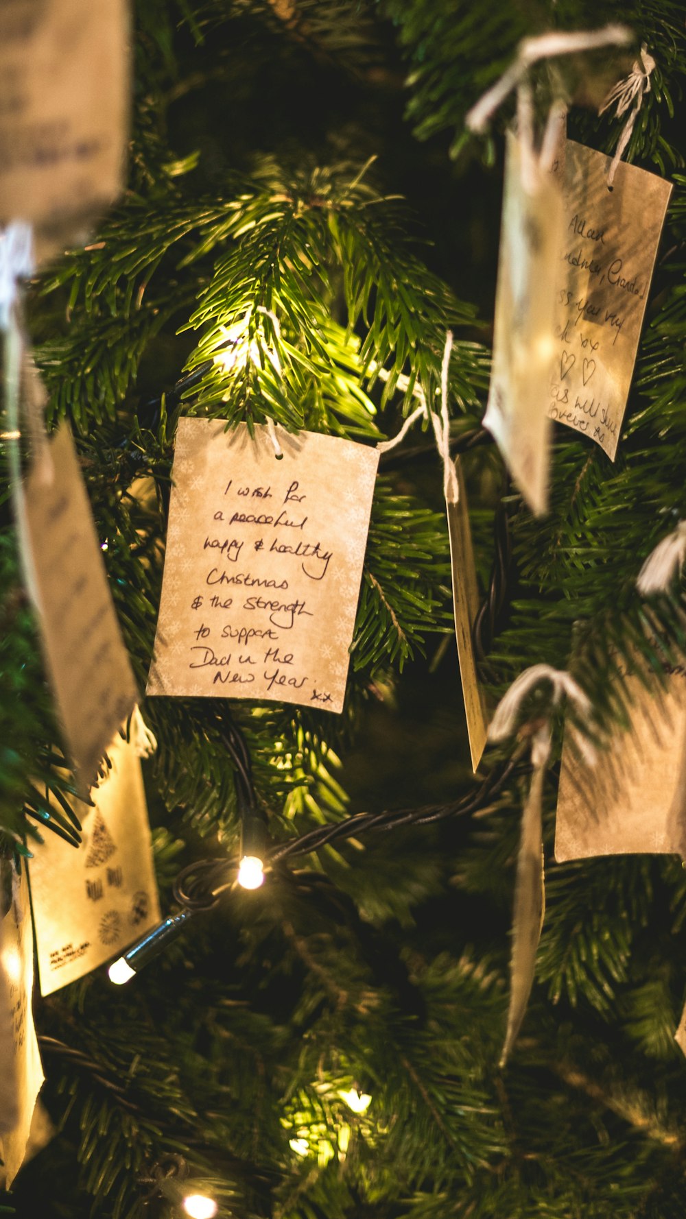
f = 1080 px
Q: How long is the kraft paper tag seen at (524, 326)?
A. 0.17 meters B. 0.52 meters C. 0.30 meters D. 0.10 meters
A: D. 0.10 meters
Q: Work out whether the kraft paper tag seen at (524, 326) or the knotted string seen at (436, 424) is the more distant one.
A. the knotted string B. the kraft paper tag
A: A. the knotted string
